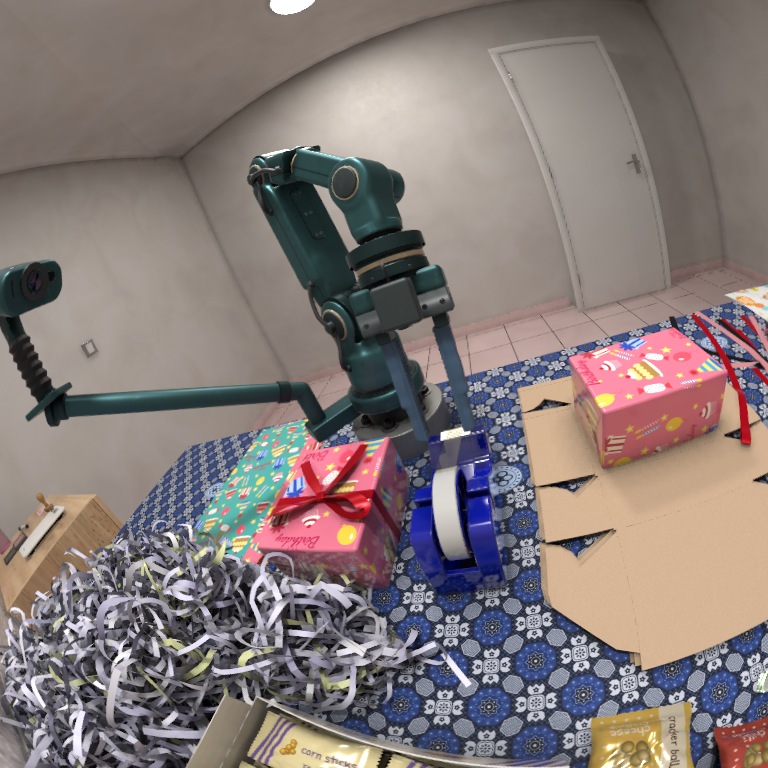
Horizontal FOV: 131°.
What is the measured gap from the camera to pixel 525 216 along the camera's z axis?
209.2 centimetres

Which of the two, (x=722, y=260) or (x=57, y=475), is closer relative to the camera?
(x=57, y=475)

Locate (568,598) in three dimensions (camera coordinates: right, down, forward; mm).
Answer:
(149, 174, 204)

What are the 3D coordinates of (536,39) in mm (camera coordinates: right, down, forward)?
(1114, -2516, 1317)

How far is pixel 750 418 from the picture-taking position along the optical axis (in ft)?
0.718

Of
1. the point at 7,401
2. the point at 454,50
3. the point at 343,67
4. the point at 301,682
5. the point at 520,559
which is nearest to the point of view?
the point at 301,682

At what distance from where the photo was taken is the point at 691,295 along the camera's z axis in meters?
1.687

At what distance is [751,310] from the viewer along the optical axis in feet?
1.145

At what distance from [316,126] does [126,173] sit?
4.967 feet

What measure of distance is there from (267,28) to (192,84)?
60.9 cm

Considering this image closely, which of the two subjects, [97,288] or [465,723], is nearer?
[465,723]

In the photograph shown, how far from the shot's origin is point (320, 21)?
1168mm

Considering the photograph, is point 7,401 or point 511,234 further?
point 511,234

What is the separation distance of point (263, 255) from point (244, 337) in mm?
729

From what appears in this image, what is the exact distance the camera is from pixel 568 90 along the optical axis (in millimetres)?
1400

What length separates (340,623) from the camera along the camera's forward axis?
0.228 meters

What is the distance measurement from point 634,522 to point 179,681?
399 mm

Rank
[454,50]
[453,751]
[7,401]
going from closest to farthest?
[453,751] < [7,401] < [454,50]

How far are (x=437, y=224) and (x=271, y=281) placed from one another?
1469 mm

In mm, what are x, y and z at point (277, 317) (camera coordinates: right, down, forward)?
(-958, -598, 2870)

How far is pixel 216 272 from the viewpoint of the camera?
8.288 feet

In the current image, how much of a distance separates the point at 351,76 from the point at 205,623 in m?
2.917

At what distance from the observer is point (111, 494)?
1.309 metres
